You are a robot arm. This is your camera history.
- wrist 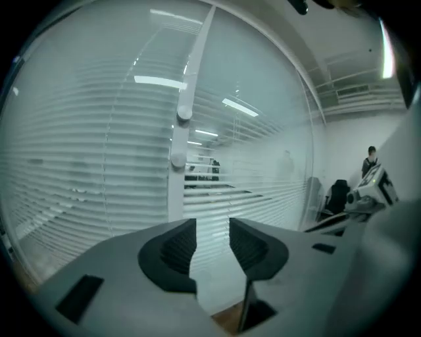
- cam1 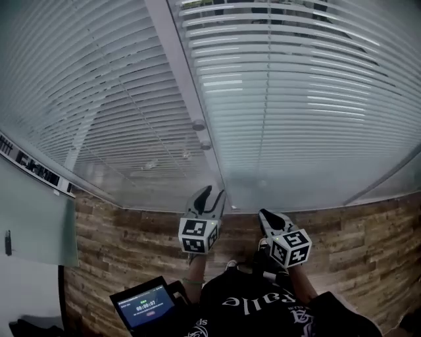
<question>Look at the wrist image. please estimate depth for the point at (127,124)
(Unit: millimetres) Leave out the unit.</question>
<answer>174</answer>
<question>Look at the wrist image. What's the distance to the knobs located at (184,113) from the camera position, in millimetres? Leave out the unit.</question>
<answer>200</answer>
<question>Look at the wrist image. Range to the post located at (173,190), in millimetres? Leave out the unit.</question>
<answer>214</answer>
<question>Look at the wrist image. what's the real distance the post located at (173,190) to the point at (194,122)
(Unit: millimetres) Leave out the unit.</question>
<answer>185</answer>
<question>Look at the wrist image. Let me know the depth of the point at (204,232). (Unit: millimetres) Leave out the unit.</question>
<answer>277</answer>
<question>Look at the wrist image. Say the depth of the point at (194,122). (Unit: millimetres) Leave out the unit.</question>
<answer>256</answer>
